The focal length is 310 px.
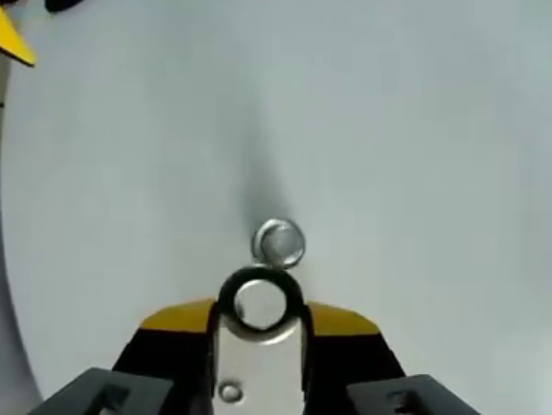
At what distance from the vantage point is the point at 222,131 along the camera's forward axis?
8.86 inches

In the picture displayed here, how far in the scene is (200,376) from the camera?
2.61 inches

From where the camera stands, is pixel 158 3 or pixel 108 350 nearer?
pixel 108 350

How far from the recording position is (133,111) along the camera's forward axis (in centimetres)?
22.5

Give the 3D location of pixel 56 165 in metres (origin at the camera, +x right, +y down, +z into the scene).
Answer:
(-0.188, -0.031, 0.215)

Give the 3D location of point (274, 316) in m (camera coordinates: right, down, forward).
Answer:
(0.000, 0.076, 0.207)

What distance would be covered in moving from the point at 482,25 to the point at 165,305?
435 mm

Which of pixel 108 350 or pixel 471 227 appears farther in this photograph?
pixel 471 227

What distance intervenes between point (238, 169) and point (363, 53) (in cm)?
15.3

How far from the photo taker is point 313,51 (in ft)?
0.785

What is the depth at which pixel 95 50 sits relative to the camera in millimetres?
232

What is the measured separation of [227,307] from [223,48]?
0.691ft

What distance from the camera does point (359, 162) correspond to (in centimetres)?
22.6

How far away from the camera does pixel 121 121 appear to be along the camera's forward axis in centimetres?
22.3

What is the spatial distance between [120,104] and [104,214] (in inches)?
3.72

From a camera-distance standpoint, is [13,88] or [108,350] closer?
[108,350]

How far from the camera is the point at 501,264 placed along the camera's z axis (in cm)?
21.9

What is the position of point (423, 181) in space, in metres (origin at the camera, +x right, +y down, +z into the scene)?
(0.117, -0.018, 0.226)

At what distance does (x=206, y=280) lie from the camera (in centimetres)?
20.9

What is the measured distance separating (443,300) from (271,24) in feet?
0.907

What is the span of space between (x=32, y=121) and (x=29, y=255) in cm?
12.8
